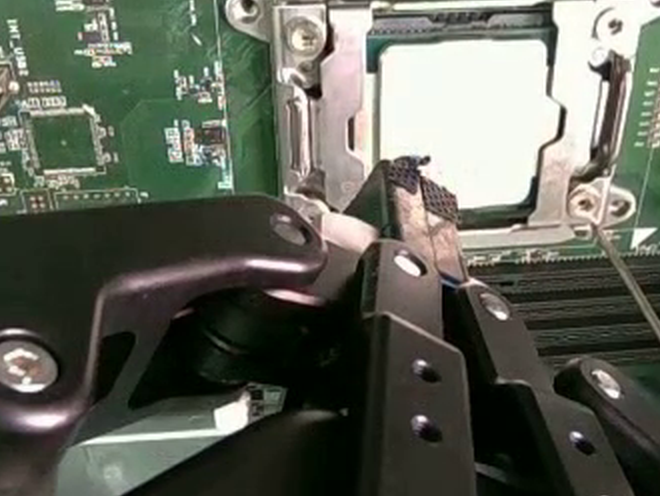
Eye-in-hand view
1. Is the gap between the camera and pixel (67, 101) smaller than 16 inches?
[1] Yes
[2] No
[1] Yes
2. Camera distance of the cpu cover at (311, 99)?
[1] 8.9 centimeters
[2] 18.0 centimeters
[2] 18.0 centimeters
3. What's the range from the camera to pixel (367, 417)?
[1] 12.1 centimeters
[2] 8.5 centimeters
[2] 8.5 centimeters
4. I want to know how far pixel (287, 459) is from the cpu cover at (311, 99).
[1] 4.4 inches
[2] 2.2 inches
[1] 4.4 inches
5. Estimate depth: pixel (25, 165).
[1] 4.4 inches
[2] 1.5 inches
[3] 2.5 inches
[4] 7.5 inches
[4] 7.5 inches
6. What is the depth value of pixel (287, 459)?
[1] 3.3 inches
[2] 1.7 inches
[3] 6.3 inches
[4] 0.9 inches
[1] 3.3 inches
